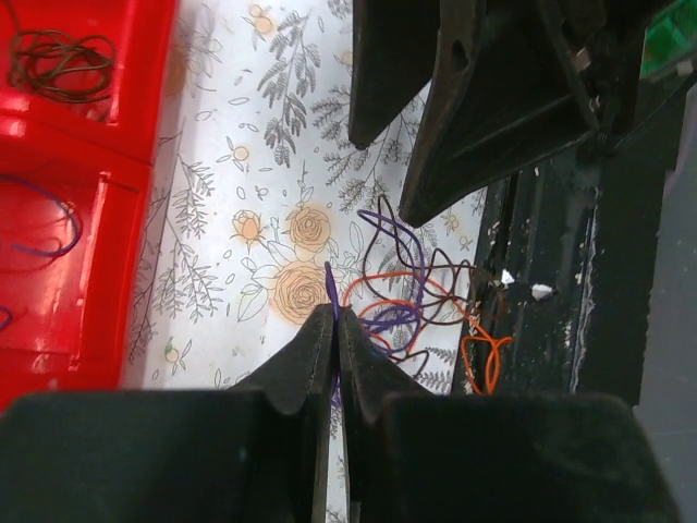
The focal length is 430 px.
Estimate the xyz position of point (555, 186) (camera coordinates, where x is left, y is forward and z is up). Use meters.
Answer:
(-0.158, 0.309, 0.057)

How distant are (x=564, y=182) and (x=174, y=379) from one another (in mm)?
299

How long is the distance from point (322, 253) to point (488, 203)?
123 mm

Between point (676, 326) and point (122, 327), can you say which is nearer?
point (122, 327)

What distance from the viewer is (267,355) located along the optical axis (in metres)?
0.265

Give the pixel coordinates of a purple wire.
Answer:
(78, 228)

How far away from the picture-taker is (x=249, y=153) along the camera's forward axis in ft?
0.896

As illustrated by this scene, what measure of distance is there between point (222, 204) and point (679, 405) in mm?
354

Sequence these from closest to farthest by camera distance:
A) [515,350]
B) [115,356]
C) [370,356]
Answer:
[370,356] → [115,356] → [515,350]

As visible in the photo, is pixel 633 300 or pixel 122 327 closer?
pixel 122 327

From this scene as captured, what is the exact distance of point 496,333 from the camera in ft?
0.969

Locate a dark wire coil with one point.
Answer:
[60,65]

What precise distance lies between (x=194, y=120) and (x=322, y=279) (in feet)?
0.425

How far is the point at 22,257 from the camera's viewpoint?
244 mm

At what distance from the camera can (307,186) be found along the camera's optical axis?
0.277m

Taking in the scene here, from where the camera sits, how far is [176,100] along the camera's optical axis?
0.880 feet

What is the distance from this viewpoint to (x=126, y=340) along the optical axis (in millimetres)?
226

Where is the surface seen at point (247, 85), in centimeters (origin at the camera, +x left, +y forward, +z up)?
(6.0, 27.6, 11.7)

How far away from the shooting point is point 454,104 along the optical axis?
0.465ft
